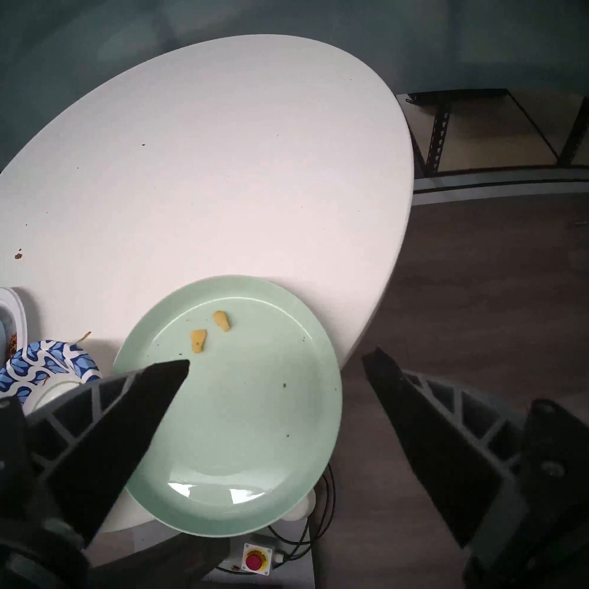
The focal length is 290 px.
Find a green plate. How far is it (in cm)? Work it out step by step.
Position in the image: (243, 442)
Opposite edges: (215, 277), (245, 532)
Size in the image = √((245 - 215)² + (532 - 277)²) = 257 px
True size ≈ 18.2 cm
Distance = focal length × true size / size in the image = 290 × 18.2 / 257 = 20.5 cm
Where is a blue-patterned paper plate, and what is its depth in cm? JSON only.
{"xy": [26, 373], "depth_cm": 23.5}
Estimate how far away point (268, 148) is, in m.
0.331
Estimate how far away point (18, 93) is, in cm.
72.7
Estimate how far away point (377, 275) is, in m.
0.225
